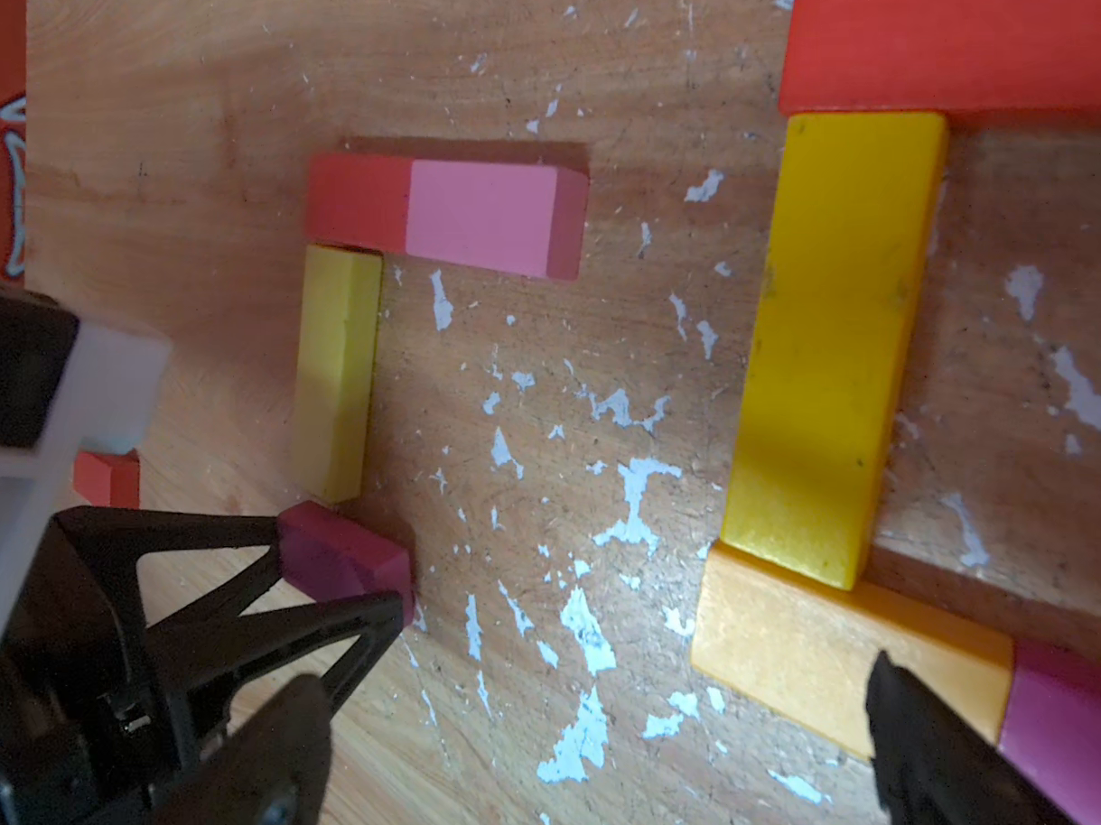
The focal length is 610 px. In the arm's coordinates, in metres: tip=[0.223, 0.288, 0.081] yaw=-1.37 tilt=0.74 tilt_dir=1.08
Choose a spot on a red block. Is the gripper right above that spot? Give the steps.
Red block: pixel (971, 15)
Spot straight below the gripper: (735, 594)
Error right in the picture ~ 0.044 m
Error up in the picture ~ 0.108 m
Picture right, in the arm's axes = (cos(yaw), sin(yaw)) = (cos(-1.37), sin(-1.37)) = (0.199, -0.980)
Picture up, in the arm's axes = (-sin(yaw), cos(yaw)) = (0.980, 0.199)
Move = error right * picture right + error up * picture up = 0.044 * (0.199, -0.980) + 0.108 * (0.980, 0.199) = (0.115, -0.022) m
Goal = tip + move = (0.223, 0.288) + (0.115, -0.022) = (0.338, 0.266) m
Distance to move = sqrt(0.115**2 + (-0.022)**2) = 0.117 m
Lined up (within 0.02 m)? 0.117 >= 0.02, so no
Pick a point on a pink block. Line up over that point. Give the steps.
Pink block: pixel (482, 218)
Spot straight below the gripper: (735, 594)
Error right in the picture ~ -0.078 m
Error up in the picture ~ 0.087 m
Picture right, in the arm's axes = (cos(yaw), sin(yaw)) = (cos(-1.37), sin(-1.37)) = (0.199, -0.980)
Picture up, in the arm's axes = (-sin(yaw), cos(yaw)) = (0.980, 0.199)
Move = error right * picture right + error up * picture up = -0.078 * (0.199, -0.980) + 0.087 * (0.980, 0.199) = (0.070, 0.094) m
Goal = tip + move = (0.223, 0.288) + (0.070, 0.094) = (0.293, 0.382) m
Distance to move = sqrt(0.070**2 + 0.094**2) = 0.117 m
Lined up before the move (within 0.02 m)? 0.117 >= 0.02, so no
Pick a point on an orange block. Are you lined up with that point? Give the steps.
Orange block: pixel (783, 645)
Spot straight below the gripper: (735, 594)
Error right in the picture ~ 0.011 m
Error up in the picture ~ -0.008 m
Picture right, in the arm's axes = (cos(yaw), sin(yaw)) = (cos(-1.37), sin(-1.37)) = (0.199, -0.980)
Picture up, in the arm's axes = (-sin(yaw), cos(yaw)) = (0.980, 0.199)
Move = error right * picture right + error up * picture up = 0.011 * (0.199, -0.980) + (-0.008) * (0.980, 0.199) = (-0.006, -0.012) m
Goal = tip + move = (0.223, 0.288) + (-0.006, -0.012) = (0.217, 0.276) m
Distance to move = sqrt((-0.006)**2 + (-0.012)**2) = 0.013 m
Lined up (within 0.02 m)? 0.013 < 0.02, so yes
